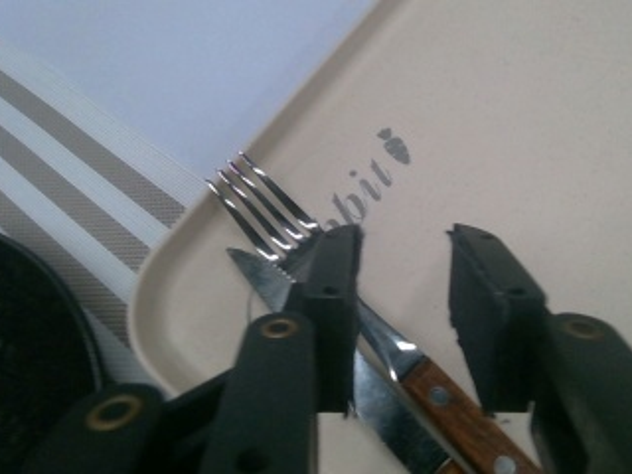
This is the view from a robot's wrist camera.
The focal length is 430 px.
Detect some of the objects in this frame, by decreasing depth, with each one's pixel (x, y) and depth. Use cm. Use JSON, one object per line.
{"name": "fork with wooden handle", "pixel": [285, 241], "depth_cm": 17.3}
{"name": "knife with wooden handle", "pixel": [469, 433], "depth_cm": 13.1}

